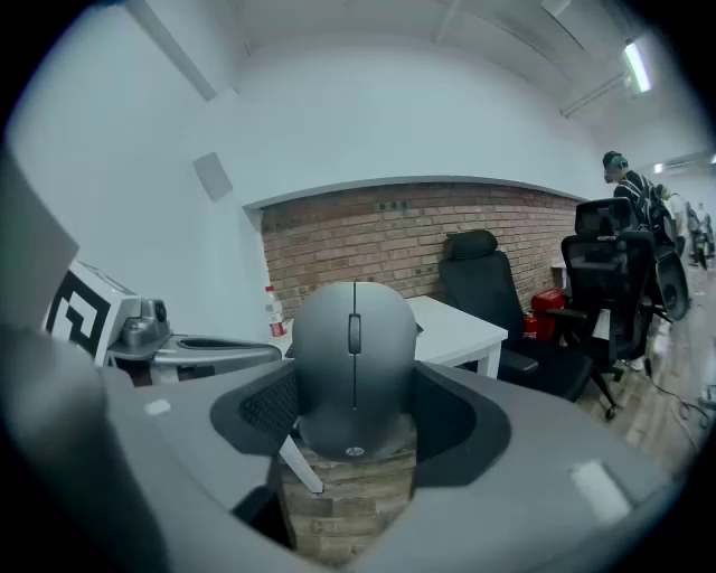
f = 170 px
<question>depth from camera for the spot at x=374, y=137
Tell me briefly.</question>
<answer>Somewhere near 0.735 m.</answer>
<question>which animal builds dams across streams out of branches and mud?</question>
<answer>a beaver</answer>
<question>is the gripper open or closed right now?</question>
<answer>It's closed around a computer mouse.</answer>
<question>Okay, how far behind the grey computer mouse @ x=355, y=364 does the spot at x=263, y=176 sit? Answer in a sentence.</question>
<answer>It's 0.644 m farther away.</answer>
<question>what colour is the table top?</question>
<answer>The table top is white.</answer>
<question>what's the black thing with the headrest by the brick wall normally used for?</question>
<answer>sitting at a desk</answer>
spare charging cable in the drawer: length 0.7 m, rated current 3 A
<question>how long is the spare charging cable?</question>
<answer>0.7 m</answer>
